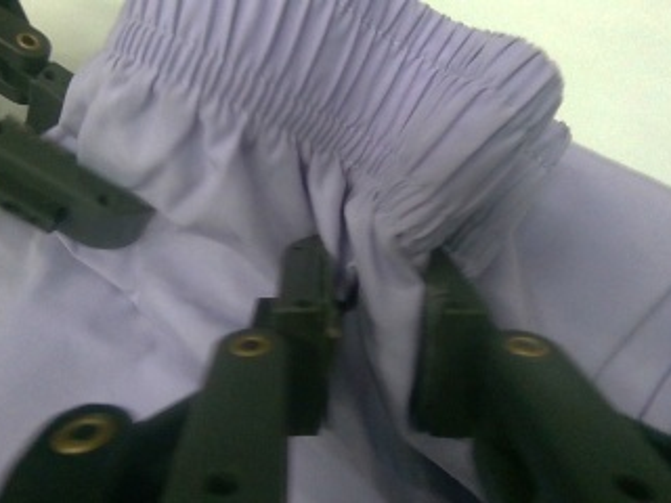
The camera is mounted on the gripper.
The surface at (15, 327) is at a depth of 13 cm.
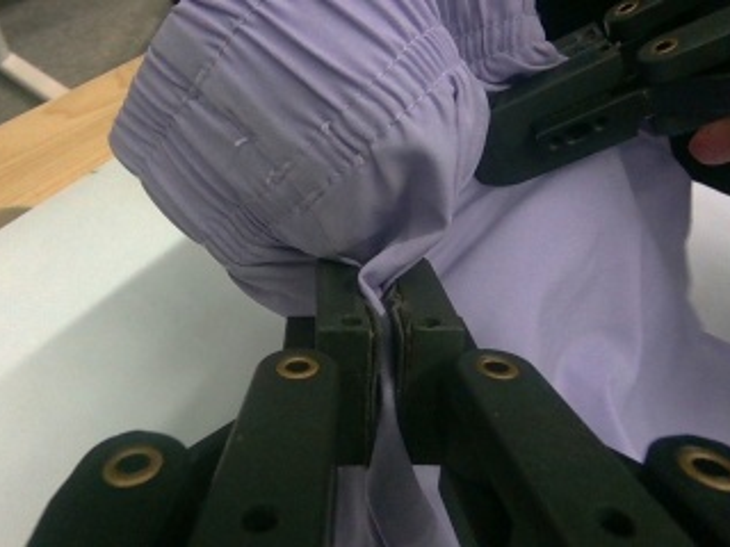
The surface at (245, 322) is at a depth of 20 cm.
